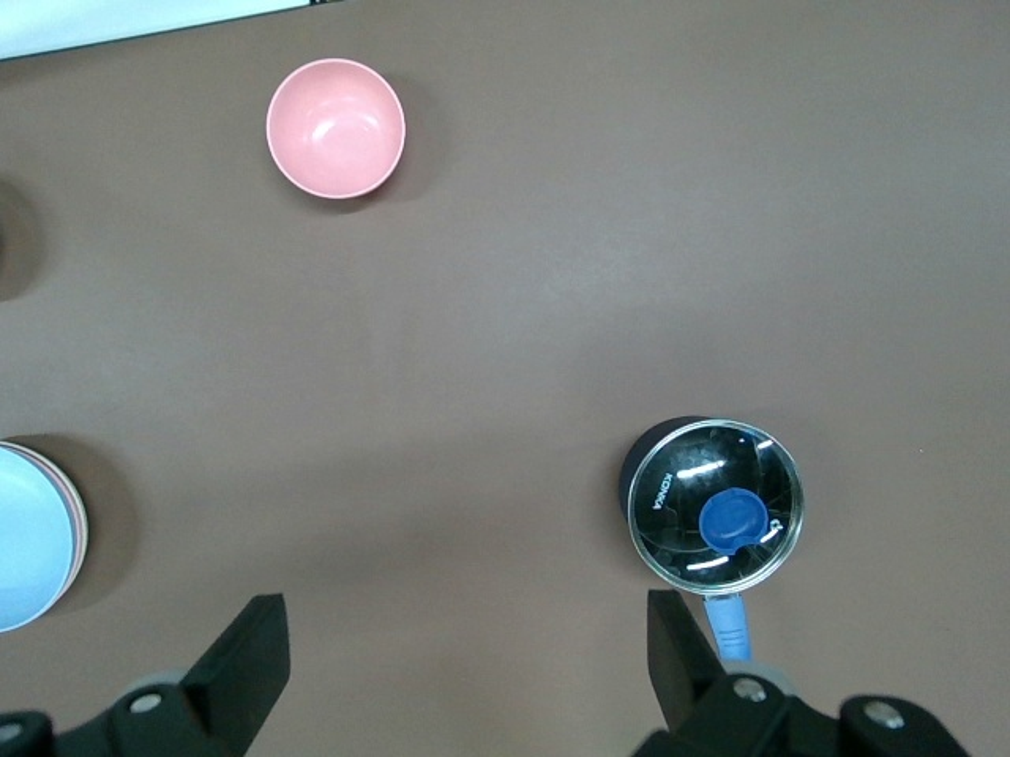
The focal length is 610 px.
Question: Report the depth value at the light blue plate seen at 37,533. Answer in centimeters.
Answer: about 64.5 cm

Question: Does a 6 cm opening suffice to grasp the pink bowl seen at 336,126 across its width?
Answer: no

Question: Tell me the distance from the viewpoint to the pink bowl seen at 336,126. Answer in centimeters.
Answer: about 63.9 cm

